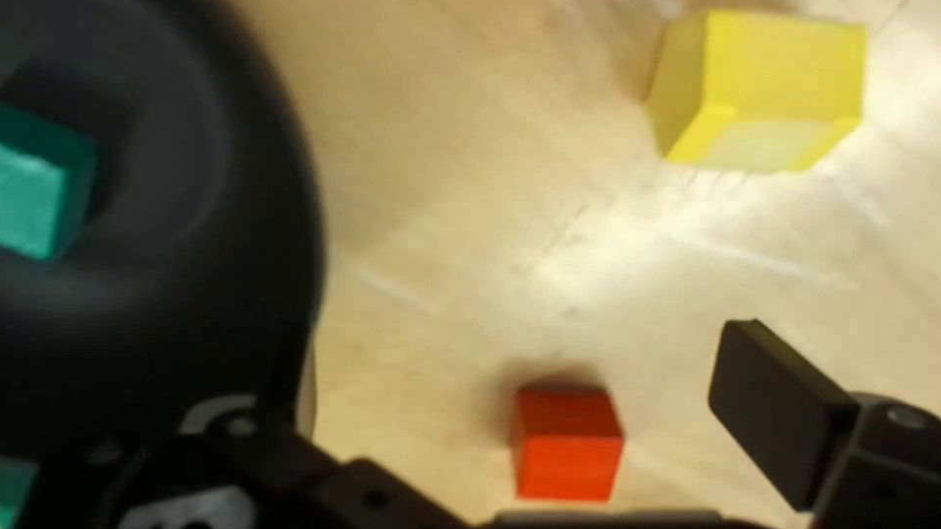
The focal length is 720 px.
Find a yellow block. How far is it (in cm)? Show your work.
Location: (758, 86)
Opposite edges: (749, 169), (762, 14)
Span in the image = sqrt((762 - 749)^2 + (169 - 14)^2) = 156 px
Actual span ≈ 4.1 cm
Distance = focal length * actual span / span in the image = 720 * 4.1 / 156 = 18.9 cm
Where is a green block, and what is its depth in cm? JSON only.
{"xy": [18, 182], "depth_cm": 20.3}
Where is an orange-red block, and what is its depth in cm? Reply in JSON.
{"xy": [570, 435], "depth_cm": 26.7}
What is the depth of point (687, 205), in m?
0.237
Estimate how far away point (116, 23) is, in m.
0.205
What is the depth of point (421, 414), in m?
0.300
